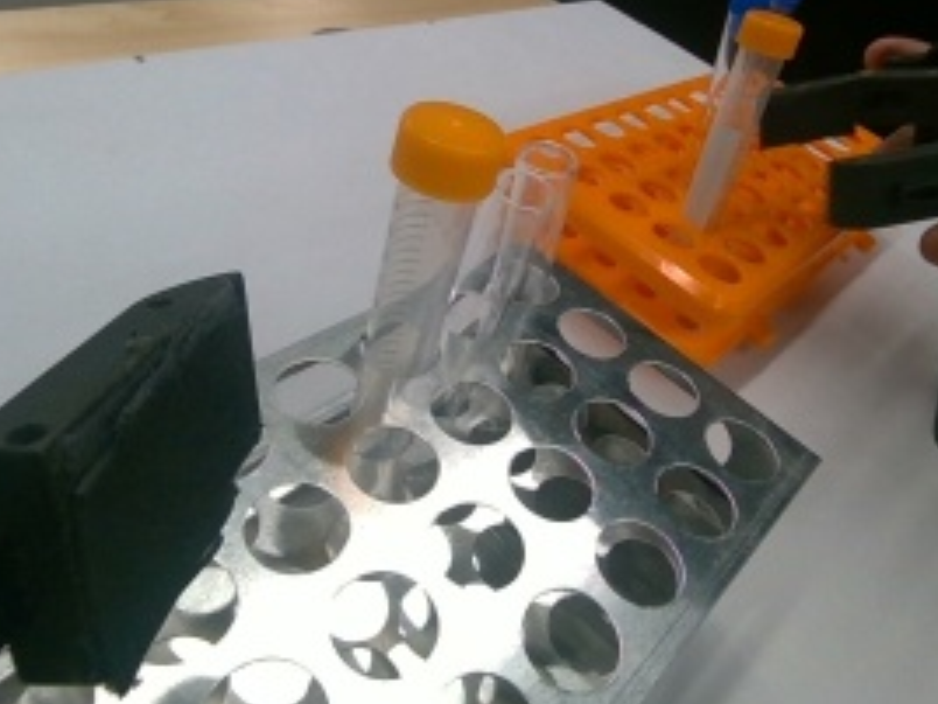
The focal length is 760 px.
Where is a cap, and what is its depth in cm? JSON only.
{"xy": [449, 159], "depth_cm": 14.1}
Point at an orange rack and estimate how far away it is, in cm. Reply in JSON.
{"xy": [701, 285], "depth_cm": 27.6}
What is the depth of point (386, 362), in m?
0.17
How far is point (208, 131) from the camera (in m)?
0.35
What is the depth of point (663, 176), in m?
0.33
